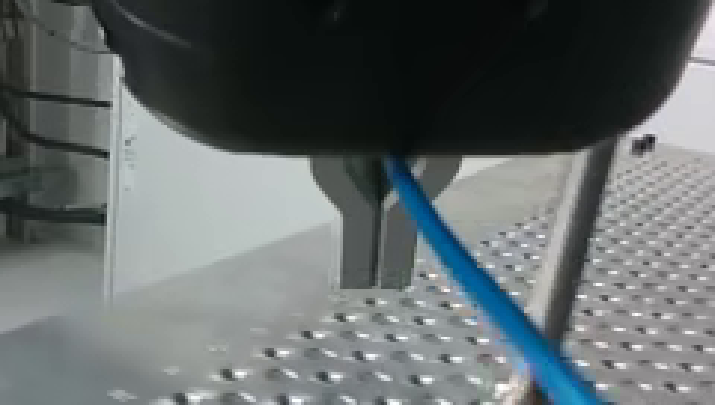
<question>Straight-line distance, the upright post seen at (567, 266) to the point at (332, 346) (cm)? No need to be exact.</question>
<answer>The distance is about 8 cm.</answer>
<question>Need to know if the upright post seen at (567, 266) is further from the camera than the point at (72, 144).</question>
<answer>no</answer>
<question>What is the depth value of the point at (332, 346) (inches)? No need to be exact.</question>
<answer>Somewhere near 11 in.</answer>
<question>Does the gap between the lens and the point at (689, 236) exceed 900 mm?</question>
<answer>no</answer>
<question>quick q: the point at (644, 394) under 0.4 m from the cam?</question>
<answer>yes</answer>
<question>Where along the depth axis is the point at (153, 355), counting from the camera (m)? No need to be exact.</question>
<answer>Somewhere near 0.26 m.</answer>
